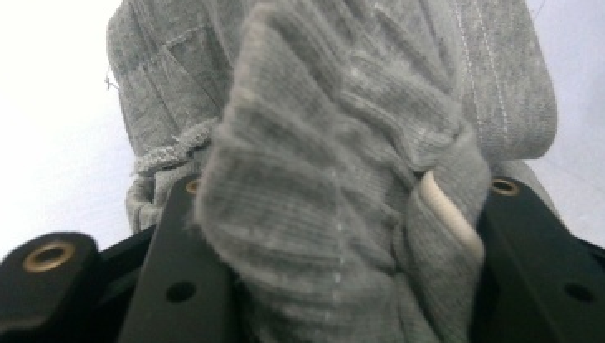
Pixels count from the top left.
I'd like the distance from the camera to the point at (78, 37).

Maybe 237 millimeters.

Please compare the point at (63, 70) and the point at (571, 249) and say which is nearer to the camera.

The point at (571, 249), it seems.

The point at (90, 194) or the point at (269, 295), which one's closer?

Looks like the point at (269, 295).

